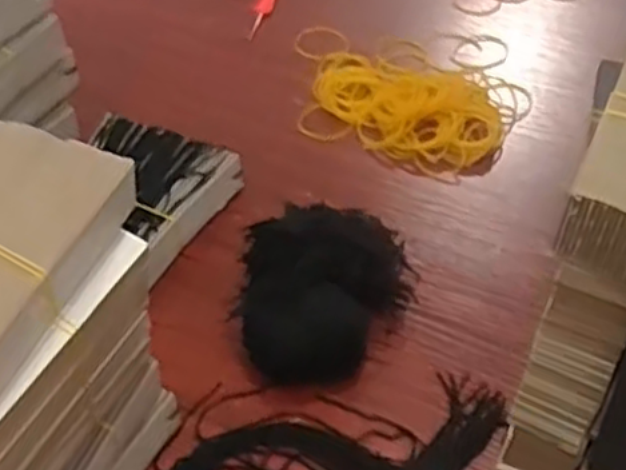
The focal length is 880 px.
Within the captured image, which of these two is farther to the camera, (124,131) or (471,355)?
(124,131)

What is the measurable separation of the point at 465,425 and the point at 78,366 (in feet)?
0.783

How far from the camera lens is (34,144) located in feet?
1.273

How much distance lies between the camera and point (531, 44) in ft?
2.546

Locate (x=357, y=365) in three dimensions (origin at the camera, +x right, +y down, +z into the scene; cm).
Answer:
(2.7, 8.0, 55.2)

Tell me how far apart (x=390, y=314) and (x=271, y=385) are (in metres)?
0.094

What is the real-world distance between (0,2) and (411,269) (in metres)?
0.316

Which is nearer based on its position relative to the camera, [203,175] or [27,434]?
[27,434]

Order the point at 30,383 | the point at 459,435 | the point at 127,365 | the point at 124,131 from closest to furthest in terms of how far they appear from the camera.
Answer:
the point at 30,383, the point at 127,365, the point at 459,435, the point at 124,131

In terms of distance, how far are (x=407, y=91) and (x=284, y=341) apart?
26.3cm

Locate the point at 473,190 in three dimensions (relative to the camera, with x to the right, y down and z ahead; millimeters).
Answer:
(118, -33, 653)

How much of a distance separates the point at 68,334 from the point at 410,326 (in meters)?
0.260

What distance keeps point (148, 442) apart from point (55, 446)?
98 millimetres

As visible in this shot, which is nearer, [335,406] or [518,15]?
[335,406]

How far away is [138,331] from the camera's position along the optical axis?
17.29 inches

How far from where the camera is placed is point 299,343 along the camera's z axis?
53.3 centimetres

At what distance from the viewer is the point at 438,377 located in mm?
547

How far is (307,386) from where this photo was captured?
54.0cm

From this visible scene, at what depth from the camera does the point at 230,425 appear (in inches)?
20.75

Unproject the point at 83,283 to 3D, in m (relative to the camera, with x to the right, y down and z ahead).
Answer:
(-0.101, 0.021, 0.386)

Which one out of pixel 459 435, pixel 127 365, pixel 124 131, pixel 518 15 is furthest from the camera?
pixel 518 15

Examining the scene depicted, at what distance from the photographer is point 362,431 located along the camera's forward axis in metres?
0.525

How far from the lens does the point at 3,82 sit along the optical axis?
55.4 centimetres
